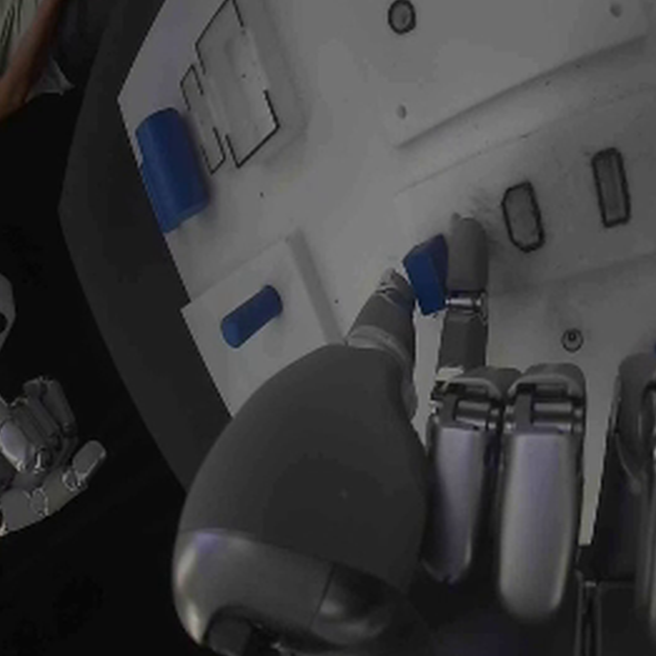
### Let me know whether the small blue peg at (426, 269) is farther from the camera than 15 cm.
Nope

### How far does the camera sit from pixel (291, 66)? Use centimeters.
16.1 cm

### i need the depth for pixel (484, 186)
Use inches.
4.8 in

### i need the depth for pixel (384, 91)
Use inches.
5.2 in

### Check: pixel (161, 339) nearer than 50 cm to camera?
Yep

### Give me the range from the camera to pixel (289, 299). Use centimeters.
20.3 cm

